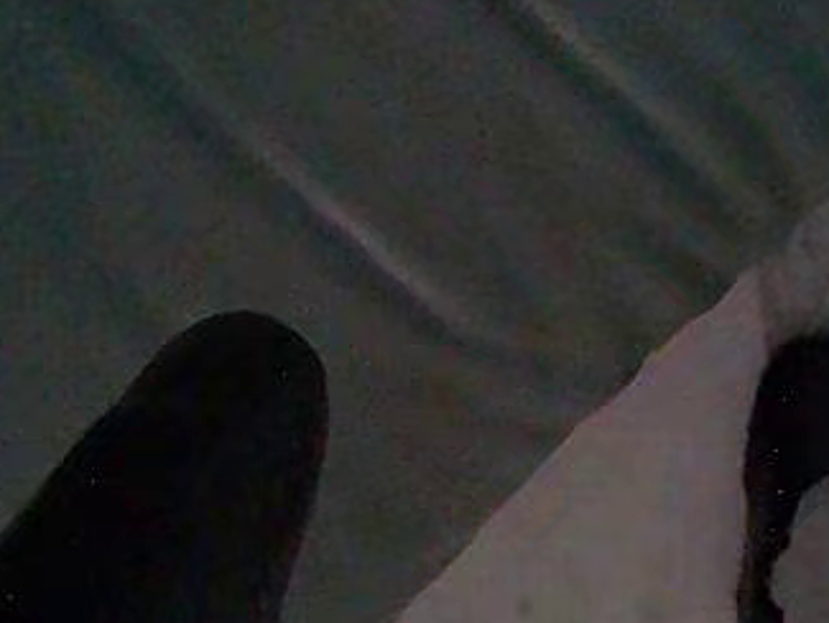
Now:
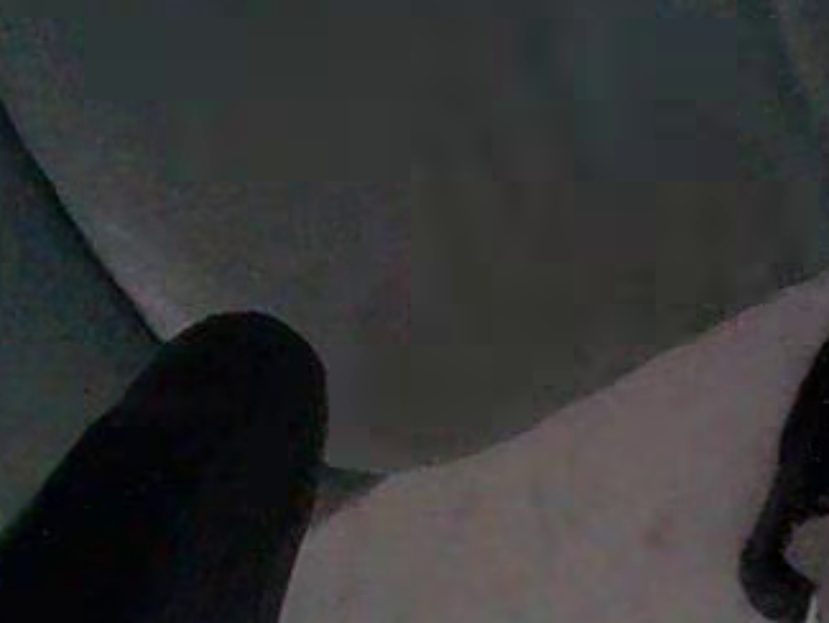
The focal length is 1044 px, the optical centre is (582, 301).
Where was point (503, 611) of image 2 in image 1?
out of view
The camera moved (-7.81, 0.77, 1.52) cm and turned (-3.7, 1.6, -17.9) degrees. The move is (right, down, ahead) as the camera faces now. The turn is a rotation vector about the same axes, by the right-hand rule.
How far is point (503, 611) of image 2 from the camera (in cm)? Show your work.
In image 1: out of view, so can't triangulate
Depth by eye ≈ 68.3 cm
